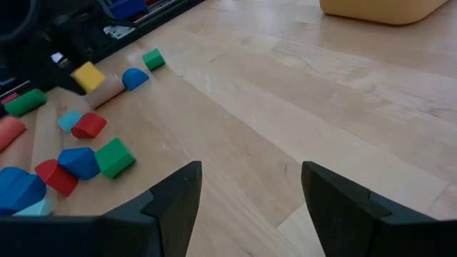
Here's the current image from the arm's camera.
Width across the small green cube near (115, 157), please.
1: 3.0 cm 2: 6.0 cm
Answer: 1
